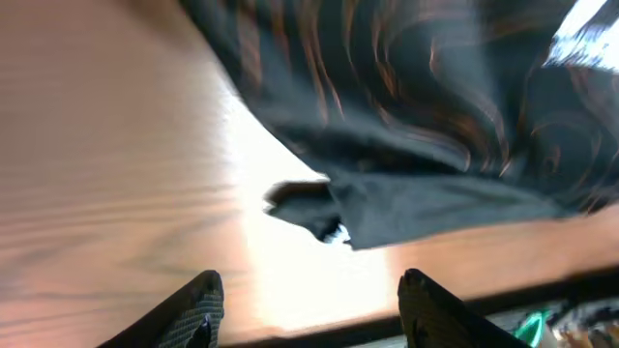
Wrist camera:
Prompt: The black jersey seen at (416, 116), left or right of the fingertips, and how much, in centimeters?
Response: right: 5.3 cm

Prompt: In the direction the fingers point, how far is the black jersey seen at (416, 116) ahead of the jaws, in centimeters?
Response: around 8.4 cm

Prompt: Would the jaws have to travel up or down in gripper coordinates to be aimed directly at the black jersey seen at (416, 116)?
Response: up

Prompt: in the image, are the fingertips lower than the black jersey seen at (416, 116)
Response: yes

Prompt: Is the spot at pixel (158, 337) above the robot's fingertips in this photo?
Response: no

